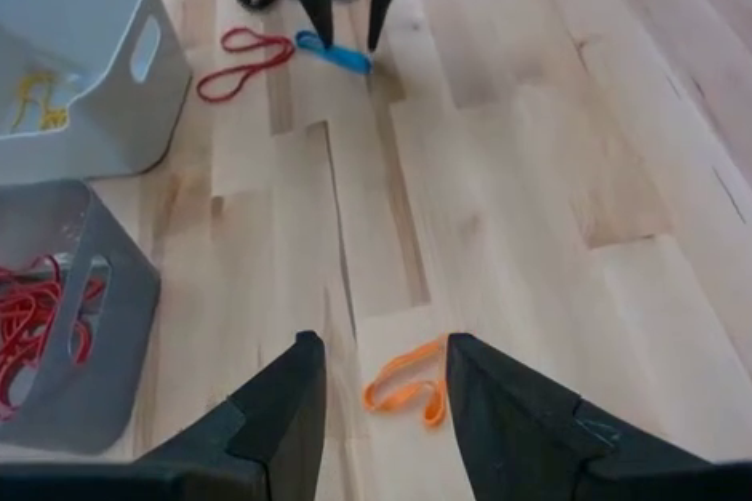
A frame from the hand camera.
Based on the hand-eye camera, up or down to aim at the white basket at column 77, row 28? Needs to go up.
What's the left-right separation from the fingertips to the white basket at column 77, row 28? [mm] From here, 229 millimetres left.
how far is the white basket at column 77, row 28 in front of gripper along the direction its pointing
[mm] Roughly 369 millimetres ahead of the tips.
